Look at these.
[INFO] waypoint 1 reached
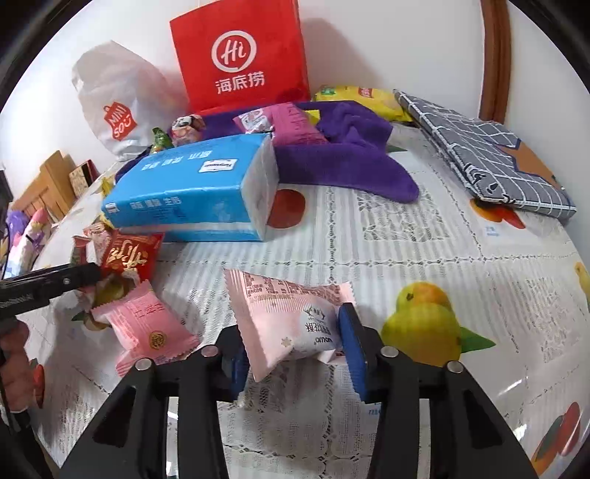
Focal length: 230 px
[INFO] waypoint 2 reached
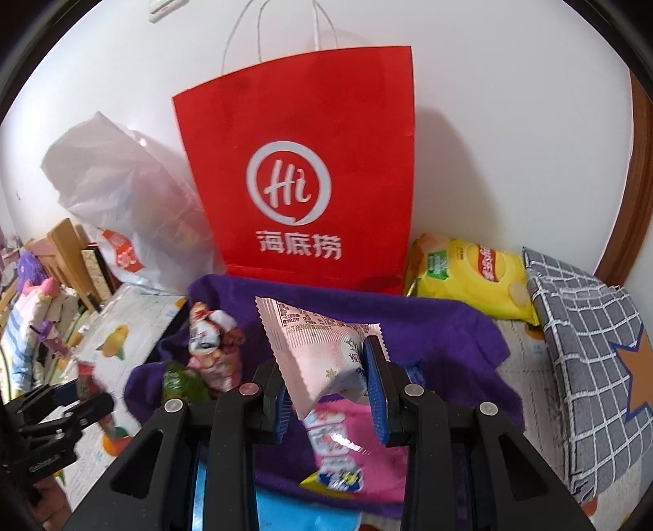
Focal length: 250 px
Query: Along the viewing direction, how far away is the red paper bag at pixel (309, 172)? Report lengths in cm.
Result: 20.1 cm or so.
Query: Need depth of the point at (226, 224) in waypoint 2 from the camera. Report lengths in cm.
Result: Its depth is about 26.4 cm.
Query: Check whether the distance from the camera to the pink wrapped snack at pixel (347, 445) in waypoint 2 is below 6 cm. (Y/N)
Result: N.
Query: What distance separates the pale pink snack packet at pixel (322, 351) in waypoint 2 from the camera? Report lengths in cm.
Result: 9.3 cm from the camera.
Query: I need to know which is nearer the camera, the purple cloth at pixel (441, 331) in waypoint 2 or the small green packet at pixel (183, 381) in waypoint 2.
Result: The small green packet is in front.
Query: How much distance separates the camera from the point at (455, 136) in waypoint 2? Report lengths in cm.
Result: The point at (455, 136) in waypoint 2 sits about 25.5 cm away.
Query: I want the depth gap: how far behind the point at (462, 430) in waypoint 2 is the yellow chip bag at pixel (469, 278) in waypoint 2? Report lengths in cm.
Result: Looks like 20.1 cm.
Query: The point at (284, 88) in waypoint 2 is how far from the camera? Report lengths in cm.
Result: 15.3 cm.
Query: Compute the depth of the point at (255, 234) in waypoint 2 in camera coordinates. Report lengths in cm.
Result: I'd say 26.3 cm.
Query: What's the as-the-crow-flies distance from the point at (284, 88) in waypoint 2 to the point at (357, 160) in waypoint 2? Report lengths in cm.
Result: Around 8.6 cm, point to point.
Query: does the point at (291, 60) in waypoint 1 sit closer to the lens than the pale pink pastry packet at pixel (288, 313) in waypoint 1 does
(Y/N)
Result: N.
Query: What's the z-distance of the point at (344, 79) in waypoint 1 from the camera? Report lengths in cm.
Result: Close to 38.1 cm.
